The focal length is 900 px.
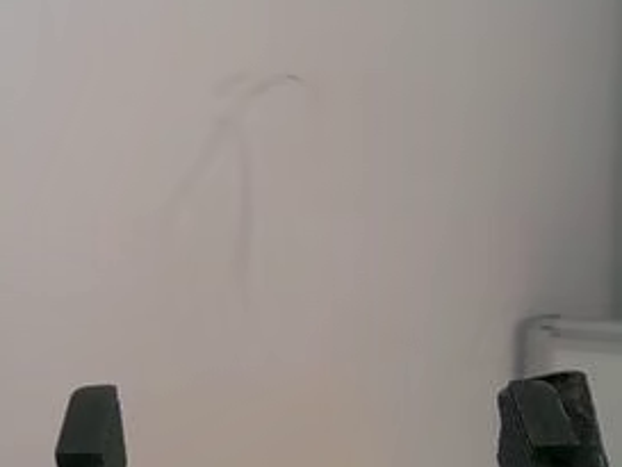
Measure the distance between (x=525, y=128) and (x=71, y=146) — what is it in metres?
0.544

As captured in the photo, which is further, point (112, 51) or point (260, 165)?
point (260, 165)

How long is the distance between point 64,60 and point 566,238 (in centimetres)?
65.6

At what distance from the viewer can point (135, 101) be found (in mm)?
554

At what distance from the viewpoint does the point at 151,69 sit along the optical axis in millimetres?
565

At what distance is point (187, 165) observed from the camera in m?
0.586

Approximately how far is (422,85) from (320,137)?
0.145m

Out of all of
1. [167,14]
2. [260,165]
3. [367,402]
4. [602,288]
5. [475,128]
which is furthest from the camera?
[602,288]

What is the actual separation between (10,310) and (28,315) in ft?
0.038

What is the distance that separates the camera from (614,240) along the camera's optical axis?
1.105 metres

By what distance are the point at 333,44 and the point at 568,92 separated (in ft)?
1.316

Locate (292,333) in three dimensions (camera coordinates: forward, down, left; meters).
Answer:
(0.663, 0.075, 0.014)

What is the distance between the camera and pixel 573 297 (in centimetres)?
102.8

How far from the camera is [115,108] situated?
0.543 m

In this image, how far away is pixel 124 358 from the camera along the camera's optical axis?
545 millimetres

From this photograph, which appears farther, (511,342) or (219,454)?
(511,342)

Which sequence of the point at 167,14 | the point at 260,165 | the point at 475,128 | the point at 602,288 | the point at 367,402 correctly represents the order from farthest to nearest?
the point at 602,288
the point at 475,128
the point at 367,402
the point at 260,165
the point at 167,14

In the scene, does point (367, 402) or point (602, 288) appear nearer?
point (367, 402)

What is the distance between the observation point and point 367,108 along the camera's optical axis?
0.733 meters

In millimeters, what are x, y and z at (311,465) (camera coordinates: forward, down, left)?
(680, 179, 0)

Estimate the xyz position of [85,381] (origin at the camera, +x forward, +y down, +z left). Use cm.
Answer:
(52.4, 8.7, 13.3)

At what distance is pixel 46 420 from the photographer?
503mm

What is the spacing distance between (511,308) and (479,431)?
131 millimetres
